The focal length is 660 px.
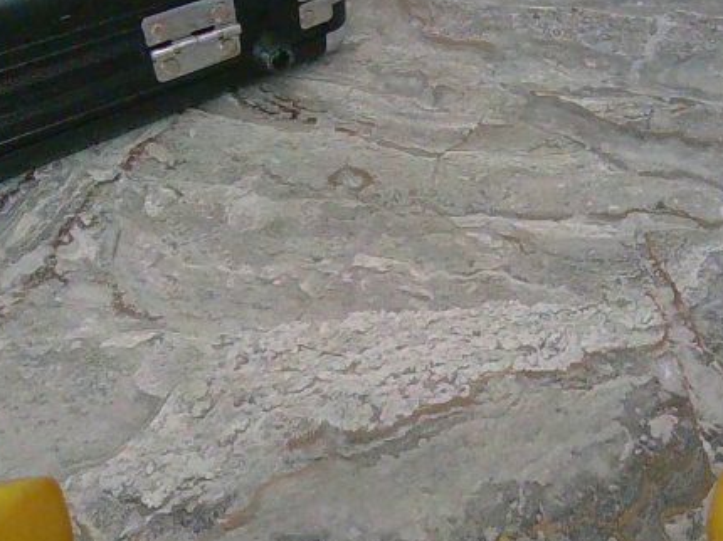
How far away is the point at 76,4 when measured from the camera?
19.3 centimetres

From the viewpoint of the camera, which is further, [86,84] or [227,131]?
[227,131]

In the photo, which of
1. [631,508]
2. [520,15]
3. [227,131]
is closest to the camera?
[631,508]

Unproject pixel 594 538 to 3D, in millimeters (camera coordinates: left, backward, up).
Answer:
(-53, -149, -61)

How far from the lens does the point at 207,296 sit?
0.192 metres

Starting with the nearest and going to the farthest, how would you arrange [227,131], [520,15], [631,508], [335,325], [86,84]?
[631,508] → [335,325] → [86,84] → [227,131] → [520,15]

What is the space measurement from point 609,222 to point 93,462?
6.48 inches

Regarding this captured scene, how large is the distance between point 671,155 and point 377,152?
10.4cm

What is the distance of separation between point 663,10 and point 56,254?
26.8 cm

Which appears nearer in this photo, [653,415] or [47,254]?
[653,415]

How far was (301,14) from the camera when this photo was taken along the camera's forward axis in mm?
234

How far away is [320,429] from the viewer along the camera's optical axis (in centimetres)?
16.6

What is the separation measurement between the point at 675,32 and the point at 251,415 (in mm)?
241

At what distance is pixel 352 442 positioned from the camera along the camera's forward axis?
0.164 m

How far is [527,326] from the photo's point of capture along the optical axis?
0.184 metres

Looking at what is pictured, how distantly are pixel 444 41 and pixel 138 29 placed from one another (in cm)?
12.4

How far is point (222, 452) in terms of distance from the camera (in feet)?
0.533

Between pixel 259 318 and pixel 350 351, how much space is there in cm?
2.8

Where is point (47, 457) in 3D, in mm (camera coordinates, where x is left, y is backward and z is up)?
(76, -162, -46)

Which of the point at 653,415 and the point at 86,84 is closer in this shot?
the point at 653,415

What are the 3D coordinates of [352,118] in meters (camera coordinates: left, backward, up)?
(0.003, -0.240, 0.056)

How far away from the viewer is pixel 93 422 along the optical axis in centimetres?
16.8

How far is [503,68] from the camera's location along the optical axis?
259 mm
